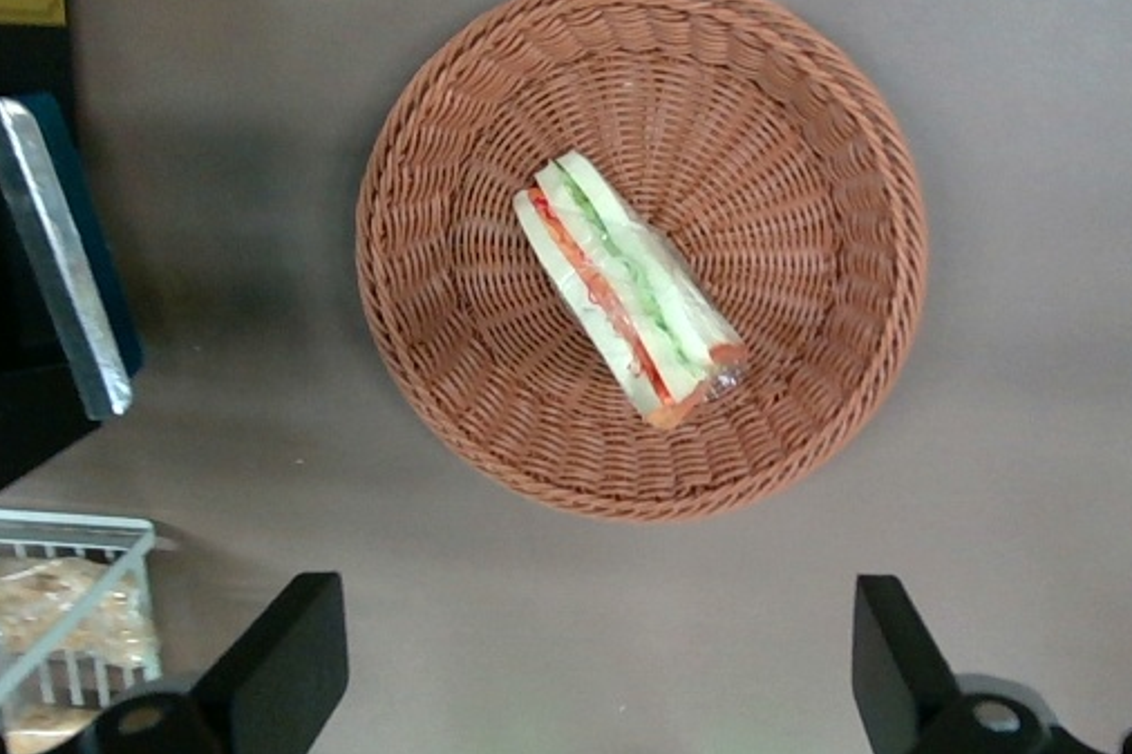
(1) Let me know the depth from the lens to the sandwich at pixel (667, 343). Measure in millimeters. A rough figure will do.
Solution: Roughly 396 millimeters.
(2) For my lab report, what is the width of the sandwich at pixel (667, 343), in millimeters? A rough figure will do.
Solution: Roughly 58 millimeters.
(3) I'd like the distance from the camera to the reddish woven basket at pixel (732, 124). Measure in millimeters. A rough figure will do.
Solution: Roughly 460 millimeters.
